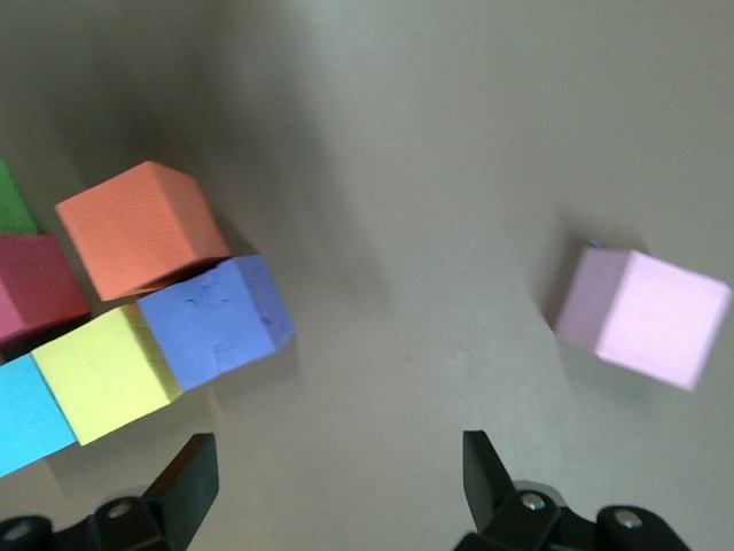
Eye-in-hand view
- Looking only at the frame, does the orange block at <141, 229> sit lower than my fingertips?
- No.
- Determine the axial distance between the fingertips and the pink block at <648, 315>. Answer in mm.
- 88mm.
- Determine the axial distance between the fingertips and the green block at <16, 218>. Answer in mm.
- 143mm.
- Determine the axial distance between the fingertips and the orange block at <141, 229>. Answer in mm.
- 89mm.
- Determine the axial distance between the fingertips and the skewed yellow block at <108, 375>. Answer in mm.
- 86mm.
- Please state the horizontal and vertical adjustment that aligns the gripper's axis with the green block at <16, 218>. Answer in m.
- Left 0.22m, up 0.08m.
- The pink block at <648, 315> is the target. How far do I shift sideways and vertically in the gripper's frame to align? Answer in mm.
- Right 170mm, up 28mm.
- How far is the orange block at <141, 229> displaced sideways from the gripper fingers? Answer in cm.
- Left 11cm.
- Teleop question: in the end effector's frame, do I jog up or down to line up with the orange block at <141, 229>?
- Up.
